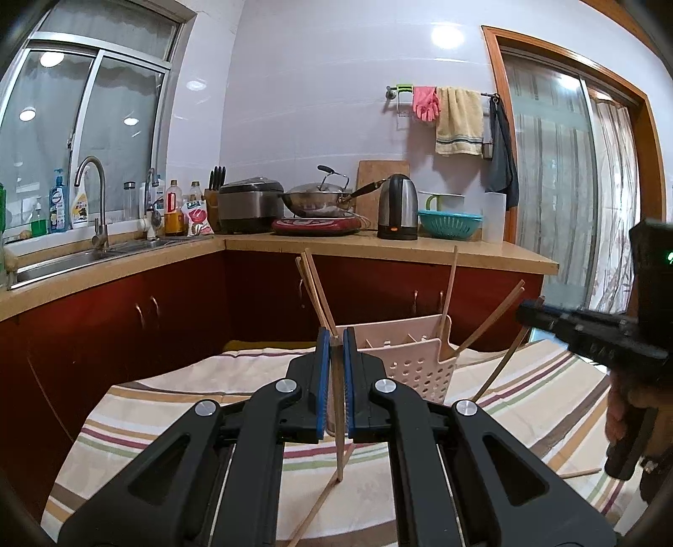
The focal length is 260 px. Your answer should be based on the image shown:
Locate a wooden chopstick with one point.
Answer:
[337,425]

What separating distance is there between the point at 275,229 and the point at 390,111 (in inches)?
32.85

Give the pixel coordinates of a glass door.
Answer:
(559, 185)

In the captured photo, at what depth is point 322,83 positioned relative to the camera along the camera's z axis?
117.0 cm

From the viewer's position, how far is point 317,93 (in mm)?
1193

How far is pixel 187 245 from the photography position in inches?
28.56

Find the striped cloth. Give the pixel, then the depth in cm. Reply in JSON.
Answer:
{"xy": [525, 404], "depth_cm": 30.6}

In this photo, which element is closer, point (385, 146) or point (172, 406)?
point (172, 406)

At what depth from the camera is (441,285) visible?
686 mm

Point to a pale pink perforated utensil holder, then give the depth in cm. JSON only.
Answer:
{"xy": [414, 361], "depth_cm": 28.4}

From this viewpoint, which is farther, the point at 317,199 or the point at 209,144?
the point at 209,144

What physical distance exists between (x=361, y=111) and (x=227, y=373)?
1.29 meters

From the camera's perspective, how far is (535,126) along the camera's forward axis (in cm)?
102.8

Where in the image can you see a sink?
(84, 256)

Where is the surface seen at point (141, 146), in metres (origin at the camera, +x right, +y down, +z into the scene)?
(-1.101, -0.707, 1.028)

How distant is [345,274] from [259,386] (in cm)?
44.0

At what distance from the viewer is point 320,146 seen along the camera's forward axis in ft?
4.14

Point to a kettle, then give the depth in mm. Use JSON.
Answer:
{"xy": [398, 208], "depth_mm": 821}

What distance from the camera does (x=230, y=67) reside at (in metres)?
1.31

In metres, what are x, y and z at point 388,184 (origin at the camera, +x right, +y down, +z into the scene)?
(0.171, -0.285, 0.810)

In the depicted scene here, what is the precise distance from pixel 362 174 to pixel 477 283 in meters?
0.80

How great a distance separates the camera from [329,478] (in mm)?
229

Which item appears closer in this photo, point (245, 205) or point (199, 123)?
point (245, 205)
